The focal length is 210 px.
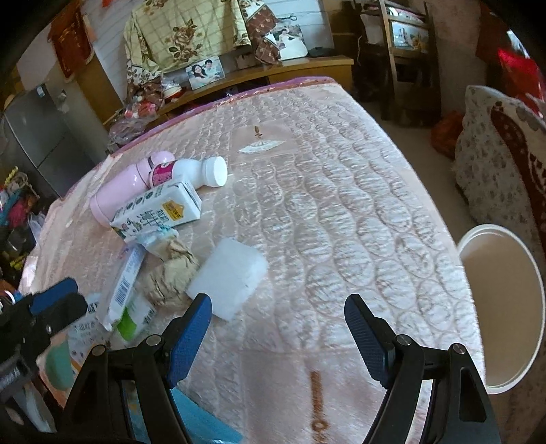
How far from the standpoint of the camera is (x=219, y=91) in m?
1.103

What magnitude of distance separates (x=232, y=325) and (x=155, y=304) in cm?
8.2

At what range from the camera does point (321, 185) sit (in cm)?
21.7

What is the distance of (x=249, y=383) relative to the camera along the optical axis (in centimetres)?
12.9

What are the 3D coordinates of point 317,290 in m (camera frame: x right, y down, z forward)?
(0.032, 0.036, 0.157)

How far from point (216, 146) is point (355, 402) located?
396mm

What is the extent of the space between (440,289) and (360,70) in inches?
62.66

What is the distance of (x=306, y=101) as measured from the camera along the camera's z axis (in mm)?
369

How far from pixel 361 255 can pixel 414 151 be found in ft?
3.462

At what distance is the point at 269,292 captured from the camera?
0.166m

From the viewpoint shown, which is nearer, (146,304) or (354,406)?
(354,406)

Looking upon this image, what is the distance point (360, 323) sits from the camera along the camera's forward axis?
0.289 feet

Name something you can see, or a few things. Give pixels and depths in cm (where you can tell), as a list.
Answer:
- quilted pink bedspread [341, 212]: 19.3 cm
- white foam block [228, 280]: 14.7 cm
- round white bin [505, 307]

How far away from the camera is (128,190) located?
0.856ft

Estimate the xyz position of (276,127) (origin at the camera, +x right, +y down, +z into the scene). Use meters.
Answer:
(0.003, -0.197, 0.322)

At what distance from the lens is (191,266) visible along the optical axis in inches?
6.39

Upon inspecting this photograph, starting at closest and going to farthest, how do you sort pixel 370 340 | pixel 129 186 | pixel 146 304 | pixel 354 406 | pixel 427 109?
pixel 370 340, pixel 354 406, pixel 146 304, pixel 129 186, pixel 427 109

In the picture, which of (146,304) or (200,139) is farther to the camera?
(200,139)
